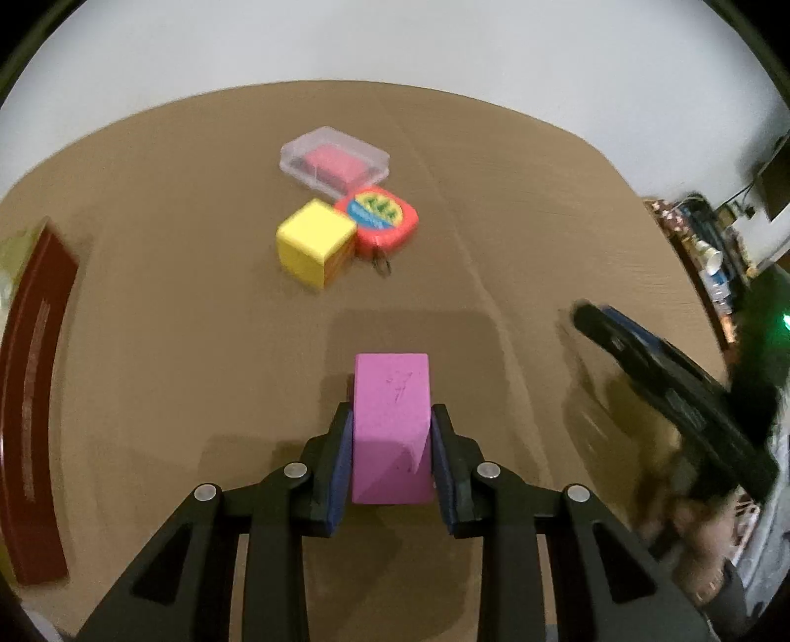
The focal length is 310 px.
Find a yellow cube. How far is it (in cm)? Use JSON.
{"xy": [316, 237], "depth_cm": 14.4}
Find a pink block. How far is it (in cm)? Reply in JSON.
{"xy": [390, 390], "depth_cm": 11.1}
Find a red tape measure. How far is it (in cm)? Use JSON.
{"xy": [380, 218], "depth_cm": 16.9}
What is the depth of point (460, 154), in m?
0.256
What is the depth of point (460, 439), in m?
0.093
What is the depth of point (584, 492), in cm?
6.2
